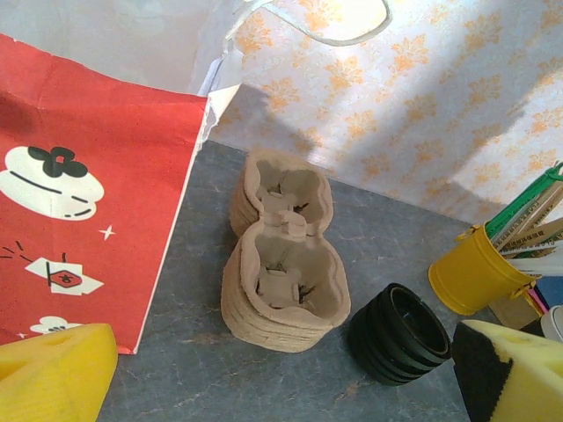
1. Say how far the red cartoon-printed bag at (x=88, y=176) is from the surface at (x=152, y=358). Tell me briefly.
Between the red cartoon-printed bag at (x=88, y=176) and the surface at (x=152, y=358), the distance is 8.6 inches.
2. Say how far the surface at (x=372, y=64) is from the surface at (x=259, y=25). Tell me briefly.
Between the surface at (x=372, y=64) and the surface at (x=259, y=25), the distance is 6.6 inches.
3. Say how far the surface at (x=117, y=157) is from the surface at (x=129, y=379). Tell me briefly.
Between the surface at (x=117, y=157) and the surface at (x=129, y=379), the distance is 9.0 inches.
